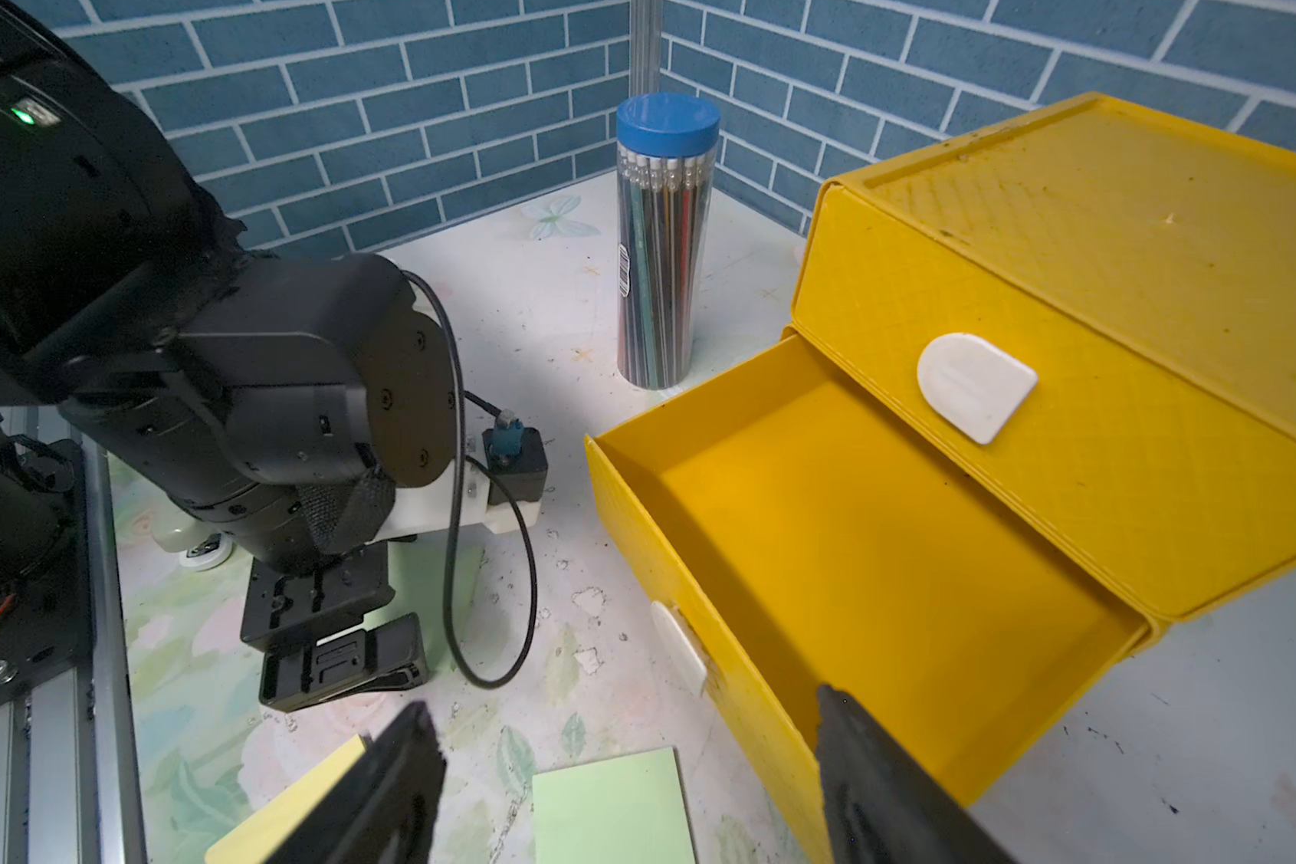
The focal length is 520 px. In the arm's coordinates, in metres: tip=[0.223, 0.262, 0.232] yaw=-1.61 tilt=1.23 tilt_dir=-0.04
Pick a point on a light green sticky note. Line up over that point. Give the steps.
Light green sticky note: at (609, 808)
Where the gripper would land: below the picture
Error right in the picture ≈ -0.010 m
Error up in the picture ≈ 0.023 m
Picture right, in the arm's axes = (cos(yaw), sin(yaw)) = (cos(-1.61), sin(-1.61)) = (-0.039, -0.999)
Picture up, in the arm's axes = (-sin(yaw), cos(yaw)) = (0.999, -0.039)
Move = error right × picture right + error up × picture up = -0.010 × (-0.039, -0.999) + 0.023 × (0.999, -0.039) = (0.023, 0.009) m
Target = tip + move = (0.223, 0.262) + (0.023, 0.009) = (0.246, 0.271) m
Distance to move = √(0.023² + 0.009²) = 0.025 m
Lined up to begin with (within 0.02 m)? 0.025 ≥ 0.02, so no
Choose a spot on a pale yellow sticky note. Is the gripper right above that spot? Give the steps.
Pale yellow sticky note: at (257, 836)
Where the gripper would land: below the picture
Error right in the picture ≈ -0.186 m
Error up in the picture ≈ 0.010 m
Picture right, in the arm's axes = (cos(yaw), sin(yaw)) = (cos(-1.61), sin(-1.61)) = (-0.039, -0.999)
Picture up, in the arm's axes = (-sin(yaw), cos(yaw)) = (0.999, -0.039)
Move = error right × picture right + error up × picture up = -0.186 × (-0.039, -0.999) + 0.010 × (0.999, -0.039) = (0.017, 0.185) m
Target = tip + move = (0.223, 0.262) + (0.017, 0.185) = (0.240, 0.447) m
Distance to move = √(0.017² + 0.185²) = 0.186 m
Lined up (within 0.02 m)? 0.186 ≥ 0.02, so no
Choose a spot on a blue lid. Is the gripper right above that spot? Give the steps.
Blue lid: at (665, 124)
Where the gripper would land: below the picture
Error right in the picture ≈ 0.025 m
Error up in the picture ≈ 0.317 m
Picture right, in the arm's axes = (cos(yaw), sin(yaw)) = (cos(-1.61), sin(-1.61)) = (-0.039, -0.999)
Picture up, in the arm's axes = (-sin(yaw), cos(yaw)) = (0.999, -0.039)
Move = error right × picture right + error up × picture up = 0.025 × (-0.039, -0.999) + 0.317 × (0.999, -0.039) = (0.316, -0.037) m
Target = tip + move = (0.223, 0.262) + (0.316, -0.037) = (0.539, 0.225) m
Distance to move = √(0.316² + (-0.037)²) = 0.318 m
Lined up (within 0.02 m)? 0.318 ≥ 0.02, so no
